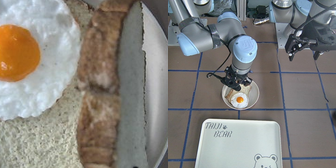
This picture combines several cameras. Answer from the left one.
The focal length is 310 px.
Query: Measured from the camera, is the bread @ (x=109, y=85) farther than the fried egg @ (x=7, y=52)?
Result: No
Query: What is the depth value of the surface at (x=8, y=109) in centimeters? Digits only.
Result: 20.5
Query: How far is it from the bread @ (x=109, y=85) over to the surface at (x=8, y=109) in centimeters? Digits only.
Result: 10.3
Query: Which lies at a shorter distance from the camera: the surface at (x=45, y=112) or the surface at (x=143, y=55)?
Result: surface at (x=143, y=55)
